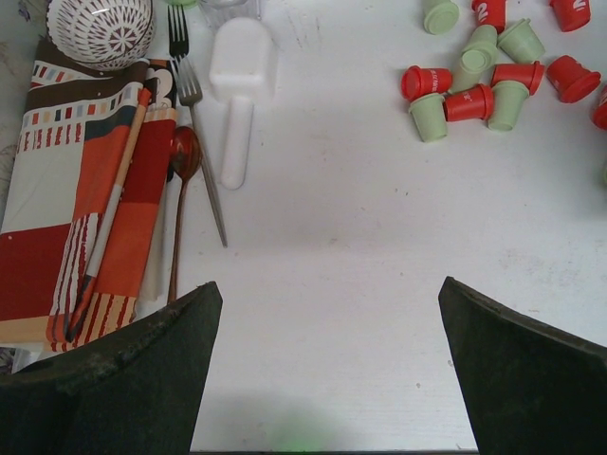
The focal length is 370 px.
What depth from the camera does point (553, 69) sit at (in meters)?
0.385

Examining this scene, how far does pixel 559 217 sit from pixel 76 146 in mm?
506

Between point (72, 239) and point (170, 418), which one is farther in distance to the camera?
point (72, 239)

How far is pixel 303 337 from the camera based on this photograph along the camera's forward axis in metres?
0.357

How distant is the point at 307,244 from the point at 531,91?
0.277m

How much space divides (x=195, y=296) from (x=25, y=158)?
16.01 inches

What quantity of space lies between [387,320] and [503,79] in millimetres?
274

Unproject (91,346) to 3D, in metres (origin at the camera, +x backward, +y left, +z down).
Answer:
(-0.082, 0.048, 0.026)

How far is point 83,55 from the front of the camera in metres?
0.401

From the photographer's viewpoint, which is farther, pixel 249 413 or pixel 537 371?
pixel 249 413

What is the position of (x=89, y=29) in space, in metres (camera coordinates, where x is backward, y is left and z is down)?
(-0.412, 0.241, -0.224)

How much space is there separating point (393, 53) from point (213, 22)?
205 millimetres

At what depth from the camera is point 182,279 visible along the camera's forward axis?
1.236ft

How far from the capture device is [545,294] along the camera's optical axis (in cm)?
35.0

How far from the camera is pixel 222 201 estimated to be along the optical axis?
1.289 ft

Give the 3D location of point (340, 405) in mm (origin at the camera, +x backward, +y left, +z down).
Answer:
(-342, -34, 163)

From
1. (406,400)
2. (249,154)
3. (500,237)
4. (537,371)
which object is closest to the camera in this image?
(537,371)

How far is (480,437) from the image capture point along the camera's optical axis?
0.104m

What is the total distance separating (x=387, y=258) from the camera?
0.368 meters

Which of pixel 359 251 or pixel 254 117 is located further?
pixel 254 117

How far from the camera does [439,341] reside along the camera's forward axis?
0.348 m

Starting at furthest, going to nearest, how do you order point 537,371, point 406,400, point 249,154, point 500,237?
point 249,154
point 500,237
point 406,400
point 537,371

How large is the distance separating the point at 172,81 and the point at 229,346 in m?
0.294
